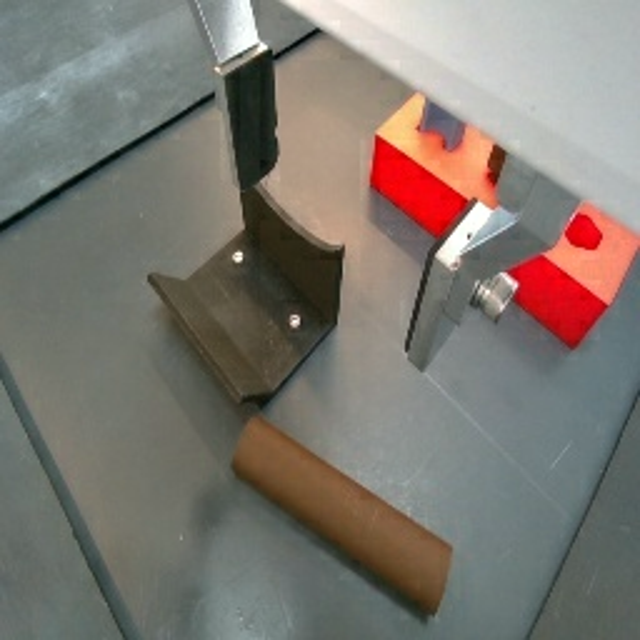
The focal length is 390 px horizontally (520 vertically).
Q: What is the direct line distance between the dark notched fixture at (x=253, y=311) and the glossy red board at (x=548, y=293)? Roughly is fine.
A: 25 cm
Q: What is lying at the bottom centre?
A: It is a brown, rod-like piece lying on the grey surface.
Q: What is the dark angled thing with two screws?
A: A dark bracket-like fixture
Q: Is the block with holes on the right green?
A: No, it's red.
Q: What distance separates the glossy red board at (x=548, y=293) from the camera? Roughly is fine.
A: 33 cm
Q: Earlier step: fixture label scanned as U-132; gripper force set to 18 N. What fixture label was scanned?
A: The scanned fixture label was U-132.
